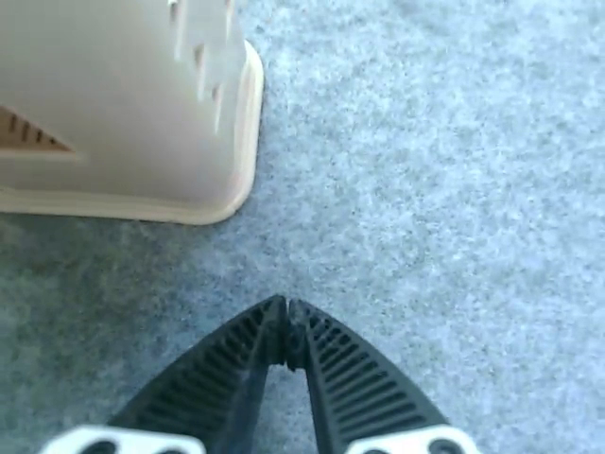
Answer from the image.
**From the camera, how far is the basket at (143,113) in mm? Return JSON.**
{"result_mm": 80}

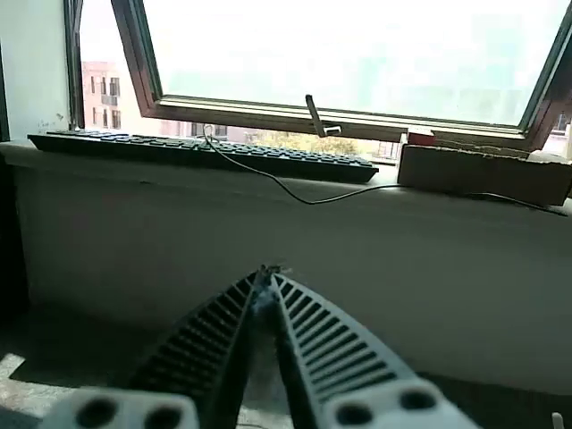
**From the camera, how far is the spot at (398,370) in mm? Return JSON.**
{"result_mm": 85}

